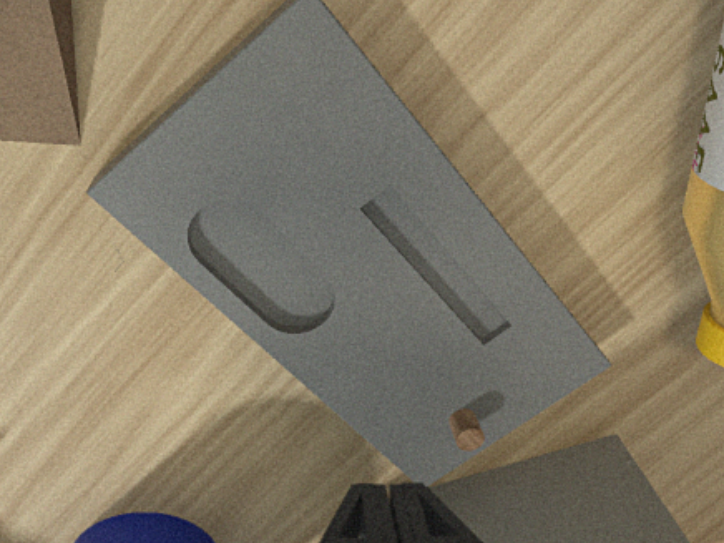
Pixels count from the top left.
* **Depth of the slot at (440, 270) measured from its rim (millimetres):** 4
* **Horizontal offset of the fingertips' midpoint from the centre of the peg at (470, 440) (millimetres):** 114
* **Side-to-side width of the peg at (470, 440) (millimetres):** 11
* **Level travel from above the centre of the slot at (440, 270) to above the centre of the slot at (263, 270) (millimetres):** 60
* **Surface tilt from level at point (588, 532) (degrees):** 90
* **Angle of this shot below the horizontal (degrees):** 60
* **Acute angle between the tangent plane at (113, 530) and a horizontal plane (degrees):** 86
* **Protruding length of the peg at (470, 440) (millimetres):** 11
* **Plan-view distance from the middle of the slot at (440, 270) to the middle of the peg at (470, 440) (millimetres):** 69
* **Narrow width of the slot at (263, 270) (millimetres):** 27
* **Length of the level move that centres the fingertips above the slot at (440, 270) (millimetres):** 53
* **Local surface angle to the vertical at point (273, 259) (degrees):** 90
